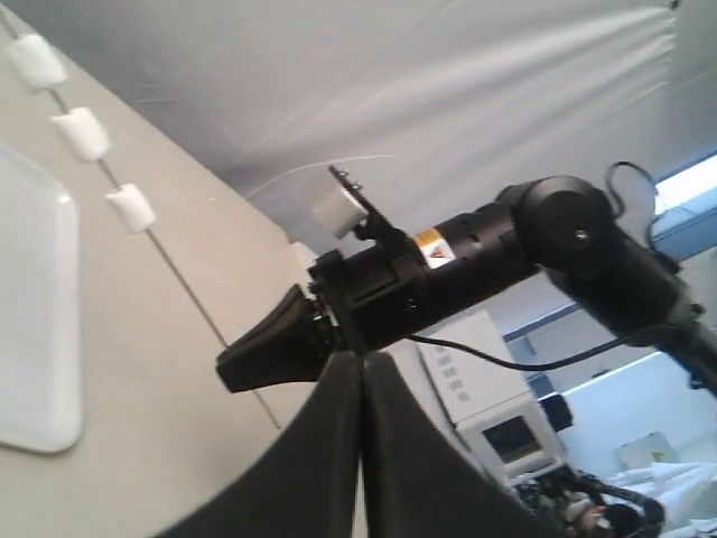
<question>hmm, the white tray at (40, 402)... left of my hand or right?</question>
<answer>left</answer>
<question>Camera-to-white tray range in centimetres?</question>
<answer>37.3</answer>
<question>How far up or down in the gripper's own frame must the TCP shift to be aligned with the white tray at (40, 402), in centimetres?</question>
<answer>down 15.9</answer>
